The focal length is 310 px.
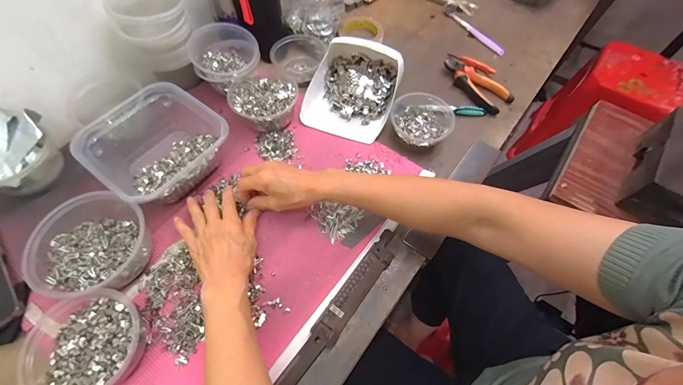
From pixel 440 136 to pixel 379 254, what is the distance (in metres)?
0.230

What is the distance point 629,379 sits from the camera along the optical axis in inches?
9.22

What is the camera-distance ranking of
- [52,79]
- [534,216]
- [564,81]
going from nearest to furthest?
[534,216]
[52,79]
[564,81]

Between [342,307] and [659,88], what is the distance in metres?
1.315

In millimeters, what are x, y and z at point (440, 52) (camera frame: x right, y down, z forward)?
(218, -309, 680)

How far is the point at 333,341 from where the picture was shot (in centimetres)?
39.1

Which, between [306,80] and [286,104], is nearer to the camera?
[286,104]

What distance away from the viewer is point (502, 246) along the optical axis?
0.353 m

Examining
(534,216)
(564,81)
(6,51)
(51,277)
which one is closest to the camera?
(534,216)

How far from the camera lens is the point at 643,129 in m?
0.632

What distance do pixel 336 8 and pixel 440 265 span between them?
0.588m

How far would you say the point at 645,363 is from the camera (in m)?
0.226

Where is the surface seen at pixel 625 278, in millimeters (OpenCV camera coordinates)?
(234, 71, 253)

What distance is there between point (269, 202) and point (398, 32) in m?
0.521

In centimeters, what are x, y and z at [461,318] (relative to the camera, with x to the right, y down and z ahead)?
(24.2, 25.4, 62.2)

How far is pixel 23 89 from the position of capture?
48.4 centimetres

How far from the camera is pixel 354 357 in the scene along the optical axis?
1.289 feet

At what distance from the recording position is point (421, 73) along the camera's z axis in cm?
65.1

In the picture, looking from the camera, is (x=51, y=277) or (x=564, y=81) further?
(x=564, y=81)

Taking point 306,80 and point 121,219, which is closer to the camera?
point 121,219

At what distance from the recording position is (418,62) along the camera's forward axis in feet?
2.182

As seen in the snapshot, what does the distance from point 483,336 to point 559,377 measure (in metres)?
0.329

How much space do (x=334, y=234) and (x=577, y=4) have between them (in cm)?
87.9
